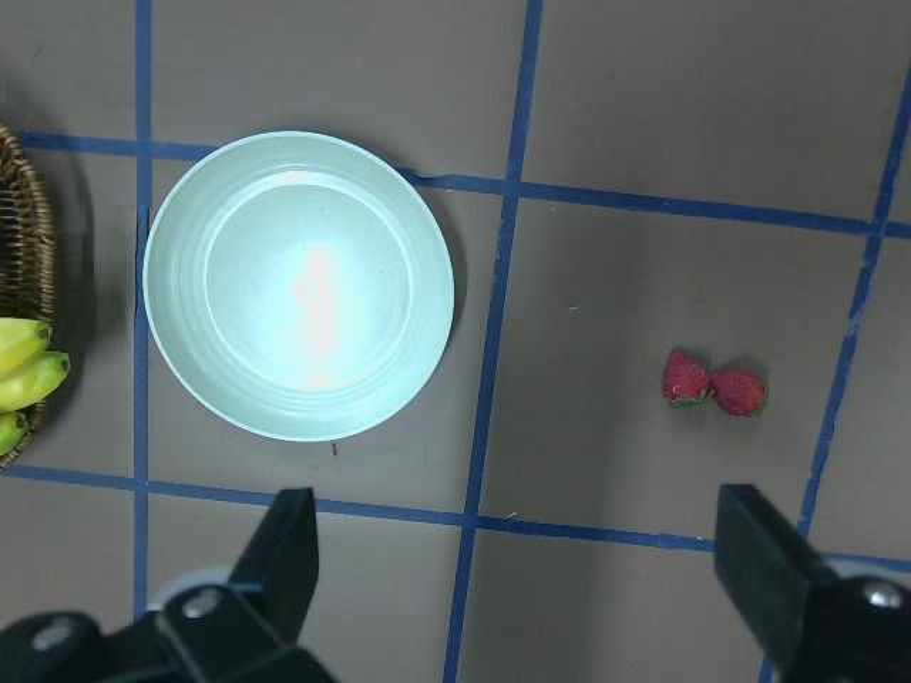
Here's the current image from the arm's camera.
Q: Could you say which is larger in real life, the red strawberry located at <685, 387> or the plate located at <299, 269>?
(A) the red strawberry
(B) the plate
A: (B) the plate
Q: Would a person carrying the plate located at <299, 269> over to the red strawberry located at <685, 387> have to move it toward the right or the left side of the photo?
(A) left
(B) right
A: (B) right
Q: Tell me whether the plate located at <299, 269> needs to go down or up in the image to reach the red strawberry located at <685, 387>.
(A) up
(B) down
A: (B) down
